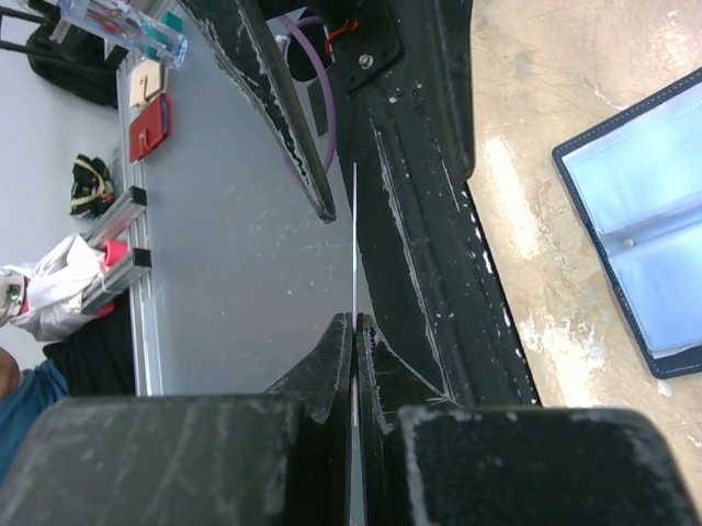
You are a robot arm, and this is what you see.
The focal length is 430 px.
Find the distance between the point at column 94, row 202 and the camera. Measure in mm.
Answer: 2235 millimetres
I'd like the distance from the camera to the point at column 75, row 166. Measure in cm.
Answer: 224.2 centimetres
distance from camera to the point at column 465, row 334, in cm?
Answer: 32.5 centimetres
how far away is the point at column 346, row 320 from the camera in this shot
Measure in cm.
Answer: 13.3 centimetres
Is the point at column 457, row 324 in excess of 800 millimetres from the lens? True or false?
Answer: False
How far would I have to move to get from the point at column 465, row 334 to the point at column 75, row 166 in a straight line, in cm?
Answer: 255.2 centimetres
